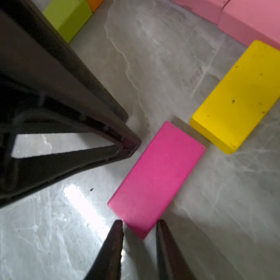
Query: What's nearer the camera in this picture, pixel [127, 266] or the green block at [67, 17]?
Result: pixel [127, 266]
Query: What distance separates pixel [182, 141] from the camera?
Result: 9.2 cm
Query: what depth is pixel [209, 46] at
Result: 11.7 cm
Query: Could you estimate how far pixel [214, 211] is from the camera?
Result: 9.5 cm
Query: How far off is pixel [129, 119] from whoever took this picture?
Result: 11.8 cm
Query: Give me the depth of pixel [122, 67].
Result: 12.9 cm
